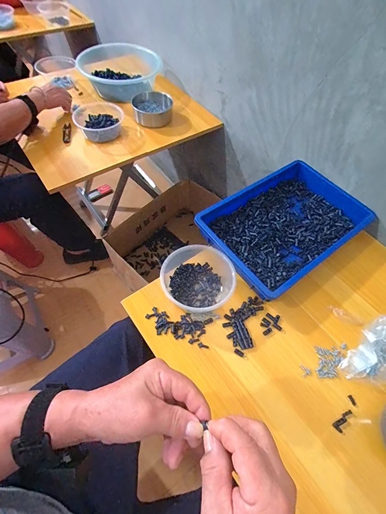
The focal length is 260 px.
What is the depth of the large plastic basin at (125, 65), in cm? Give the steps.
Edges: (75, 66), (163, 66)
True size ≈ 32.2 cm
Size in the image = 163 - 75 = 88 px
Depth = focal length · true size / size in the image = 260 · 32.2 / 88 = 95.1 cm
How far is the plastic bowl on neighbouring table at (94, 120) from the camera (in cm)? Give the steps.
Edges: (71, 117), (123, 117)
True size ≈ 16.7 cm
Size in the image = 123 - 71 = 52 px
Depth = focal length · true size / size in the image = 260 · 16.7 / 52 = 83.5 cm
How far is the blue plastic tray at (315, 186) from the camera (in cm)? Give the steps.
Edges: (237, 273), (343, 189)
True size ≈ 32.5 cm
Size in the image = √((343 - 237)² + (273 - 189)²) = 135 px
Depth = focal length · true size / size in the image = 260 · 32.5 / 135 = 62.6 cm
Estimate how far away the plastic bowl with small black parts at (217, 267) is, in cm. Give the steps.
Edges: (159, 279), (236, 279)
True size ≈ 15.6 cm
Size in the image = 236 - 159 = 77 px
Depth = focal length · true size / size in the image = 260 · 15.6 / 77 = 52.7 cm
